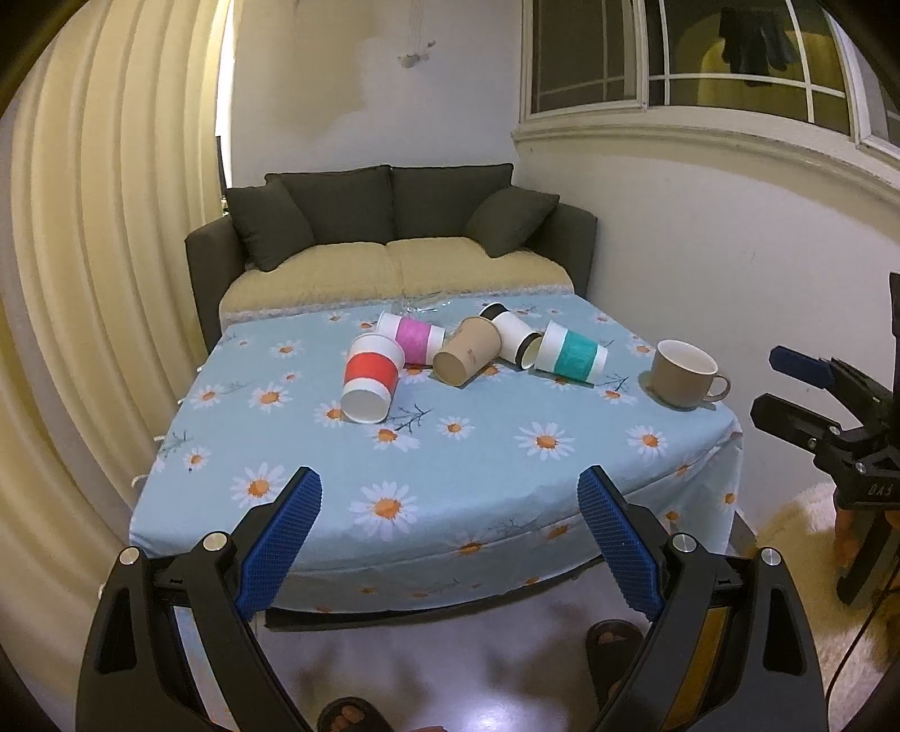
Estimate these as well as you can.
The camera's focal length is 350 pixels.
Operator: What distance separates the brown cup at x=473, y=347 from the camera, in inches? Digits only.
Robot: 17.3
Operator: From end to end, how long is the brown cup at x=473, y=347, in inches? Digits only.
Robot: 4.0
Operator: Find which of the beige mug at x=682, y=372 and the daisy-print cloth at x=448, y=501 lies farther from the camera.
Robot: beige mug
